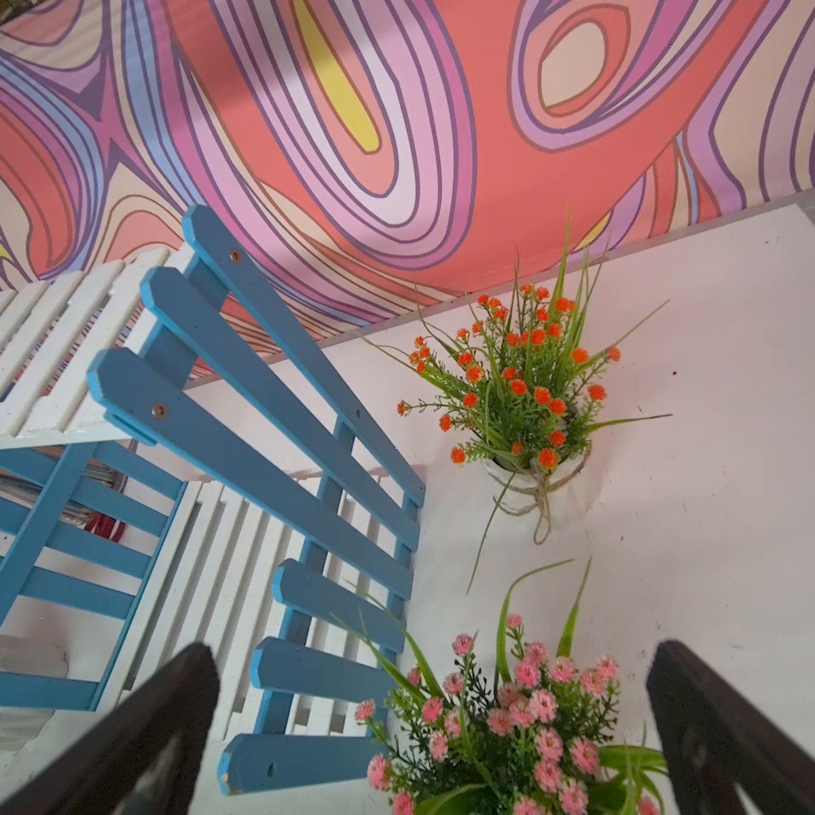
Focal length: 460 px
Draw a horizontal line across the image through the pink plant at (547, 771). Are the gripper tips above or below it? Above.
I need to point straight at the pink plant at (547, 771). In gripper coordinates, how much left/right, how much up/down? Right: 0.04 meters and down: 0.11 meters.
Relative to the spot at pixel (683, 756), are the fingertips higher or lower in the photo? Higher.
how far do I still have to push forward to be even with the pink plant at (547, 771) 0.04 meters.
